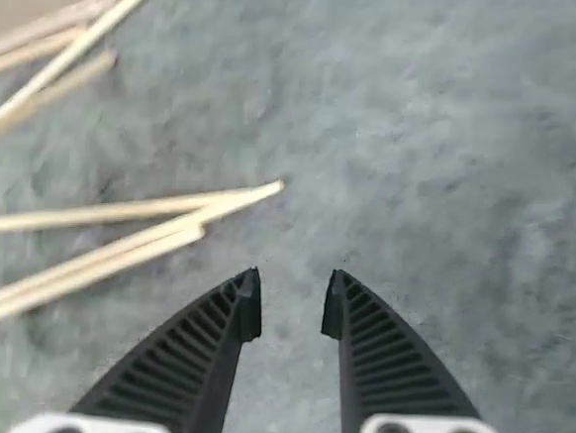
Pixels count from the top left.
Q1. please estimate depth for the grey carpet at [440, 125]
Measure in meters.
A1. around 0.171 m

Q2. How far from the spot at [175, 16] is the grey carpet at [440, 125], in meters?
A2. around 0.133 m

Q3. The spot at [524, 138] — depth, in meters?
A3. around 0.162 m

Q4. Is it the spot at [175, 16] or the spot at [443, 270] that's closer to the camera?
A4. the spot at [443, 270]

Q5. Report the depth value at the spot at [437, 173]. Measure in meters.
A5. around 0.168 m

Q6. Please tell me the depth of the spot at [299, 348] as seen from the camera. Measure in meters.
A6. around 0.167 m

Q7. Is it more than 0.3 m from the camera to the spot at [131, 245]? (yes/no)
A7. no

